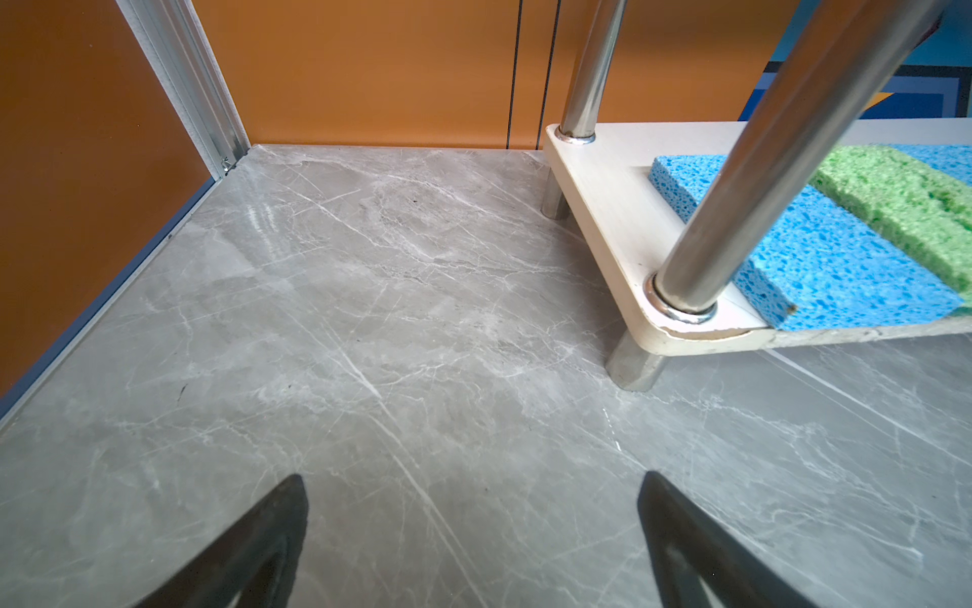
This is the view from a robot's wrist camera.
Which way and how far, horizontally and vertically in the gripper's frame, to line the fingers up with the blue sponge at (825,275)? right by 15.1 cm and up by 3.1 cm
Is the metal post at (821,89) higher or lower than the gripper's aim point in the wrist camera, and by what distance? up by 9.3 cm
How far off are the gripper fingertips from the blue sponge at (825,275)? approximately 16.9 cm
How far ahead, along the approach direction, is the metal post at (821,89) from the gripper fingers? approximately 3.6 cm
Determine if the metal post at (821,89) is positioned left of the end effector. no
